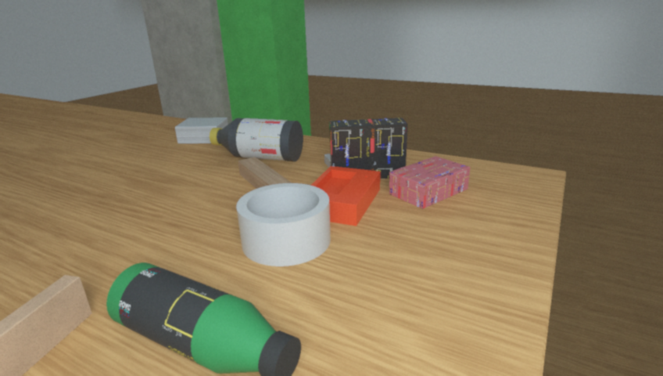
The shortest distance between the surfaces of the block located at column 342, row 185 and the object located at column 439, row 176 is 16 mm.
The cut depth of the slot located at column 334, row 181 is 11 mm.
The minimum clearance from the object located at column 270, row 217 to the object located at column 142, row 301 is 83 mm.
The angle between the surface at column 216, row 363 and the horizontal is 86°.
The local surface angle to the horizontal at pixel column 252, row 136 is 66°.
